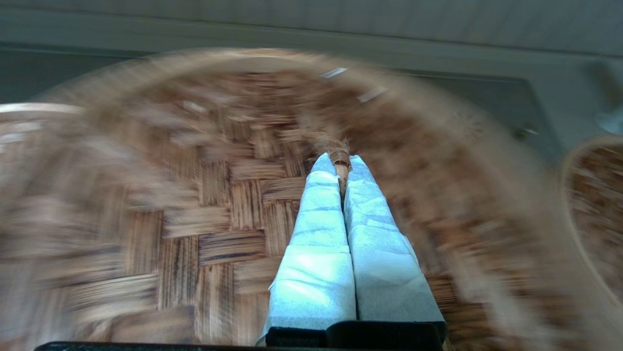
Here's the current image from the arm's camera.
**Could you estimate how far pixel (597, 256) is from the camera, in mm?**
308

**Estimate depth: pixel (585, 201). In mm, please.**
333

**what is distance of pixel (467, 28) to the camera
In mm, please.**
641

**Find the real distance, not the image one, between pixel (597, 256) and pixel (482, 41). In mm, please.**
531

**Estimate the camera's range to pixel (482, 41). In mm, please.**
676

